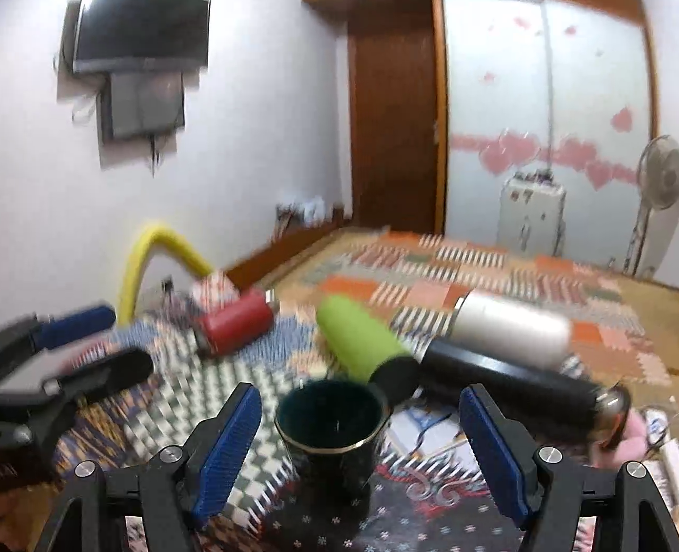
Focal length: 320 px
Does the spot at 441,64 or the spot at 290,249 sit farther from the camera? Answer: The spot at 441,64.
I need to know: is the spot at 359,33 over 200 centimetres from the camera? Reply YES or NO. Answer: YES.
What's the distance from my viewpoint to the spot at 580,241? (in cm) No need to be exact. Say it as you would aloud. Answer: One hundred seventy-six centimetres.
Give me the depth of the spot at 481,265. (in cm) No need to be exact. Say it as you would aloud. Answer: One hundred fourteen centimetres.
